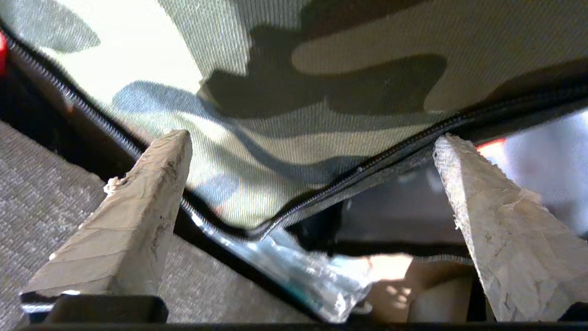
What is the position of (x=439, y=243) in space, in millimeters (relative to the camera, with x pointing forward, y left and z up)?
(154, -70, -38)

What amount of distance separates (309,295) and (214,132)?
54.6 cm

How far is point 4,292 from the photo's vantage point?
344 mm

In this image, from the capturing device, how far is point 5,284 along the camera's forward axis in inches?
13.60

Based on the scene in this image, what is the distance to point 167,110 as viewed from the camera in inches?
5.47

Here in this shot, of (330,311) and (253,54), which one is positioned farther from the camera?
(330,311)

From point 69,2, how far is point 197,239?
47.7 cm

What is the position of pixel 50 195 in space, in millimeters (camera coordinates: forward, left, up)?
(391, 307, -39)

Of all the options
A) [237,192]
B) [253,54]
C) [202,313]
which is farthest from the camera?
[202,313]

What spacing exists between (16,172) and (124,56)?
0.37 metres

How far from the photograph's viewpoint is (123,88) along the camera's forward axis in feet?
0.45

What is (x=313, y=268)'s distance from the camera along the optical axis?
1.914ft

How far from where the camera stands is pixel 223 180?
0.16 meters

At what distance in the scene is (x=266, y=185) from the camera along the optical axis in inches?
5.93

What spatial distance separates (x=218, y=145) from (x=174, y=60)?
41mm

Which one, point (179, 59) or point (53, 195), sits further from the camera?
point (53, 195)

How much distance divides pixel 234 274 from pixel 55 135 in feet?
1.20

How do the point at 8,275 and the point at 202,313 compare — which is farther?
the point at 202,313

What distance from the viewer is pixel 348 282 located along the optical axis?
59.6 centimetres

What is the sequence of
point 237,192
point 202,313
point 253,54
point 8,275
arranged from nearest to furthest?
point 253,54, point 237,192, point 8,275, point 202,313

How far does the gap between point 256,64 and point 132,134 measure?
82 mm

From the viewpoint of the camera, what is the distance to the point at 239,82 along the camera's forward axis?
12.0 centimetres

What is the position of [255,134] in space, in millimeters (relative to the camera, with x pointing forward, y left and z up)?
(135, 16, 13)
